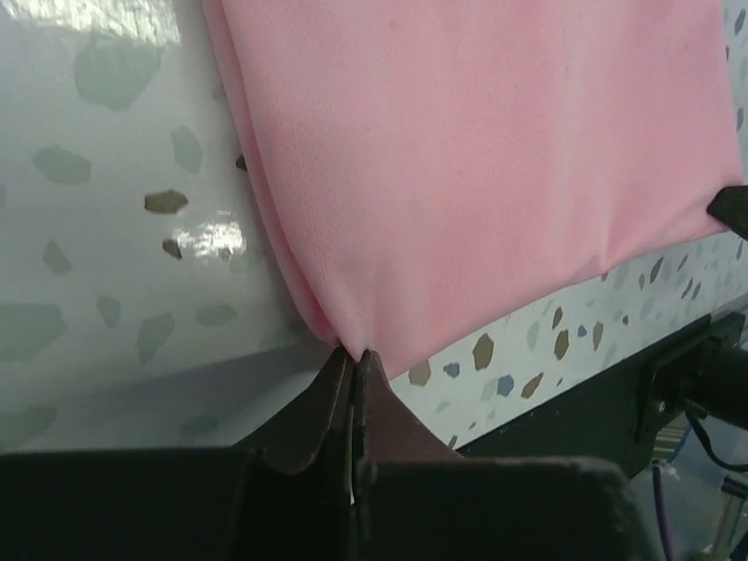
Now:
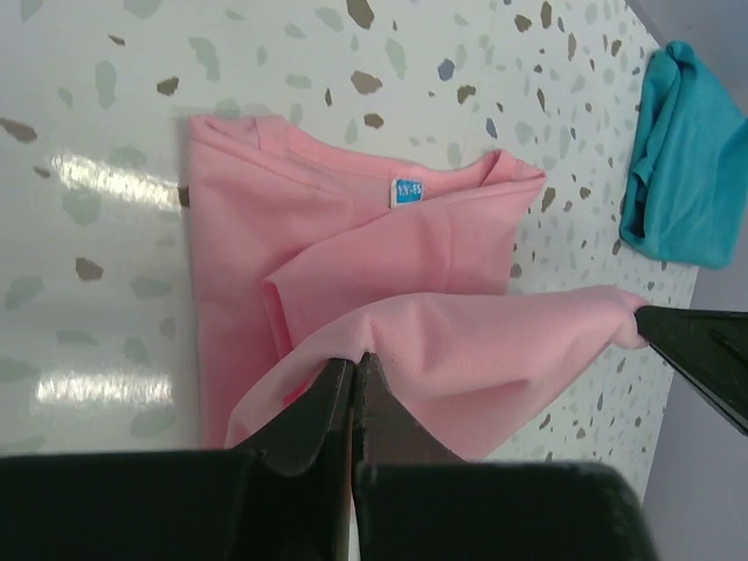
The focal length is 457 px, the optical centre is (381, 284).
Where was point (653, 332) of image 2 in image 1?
moved
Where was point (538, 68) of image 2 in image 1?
out of view
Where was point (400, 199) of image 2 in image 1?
out of view
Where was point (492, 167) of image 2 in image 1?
out of view
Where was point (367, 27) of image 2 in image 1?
out of view
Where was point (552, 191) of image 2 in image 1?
out of view
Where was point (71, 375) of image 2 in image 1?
out of view
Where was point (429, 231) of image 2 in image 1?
out of view
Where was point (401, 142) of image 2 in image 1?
out of view
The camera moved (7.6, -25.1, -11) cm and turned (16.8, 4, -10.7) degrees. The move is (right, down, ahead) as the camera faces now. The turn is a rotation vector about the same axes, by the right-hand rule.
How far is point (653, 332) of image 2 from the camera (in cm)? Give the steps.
Match in image 1: it moved, so can't triangulate
Estimated depth ~ 24.3 cm
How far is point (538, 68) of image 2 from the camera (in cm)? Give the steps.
Match in image 1: out of view, so can't triangulate
Estimated depth ~ 34.5 cm
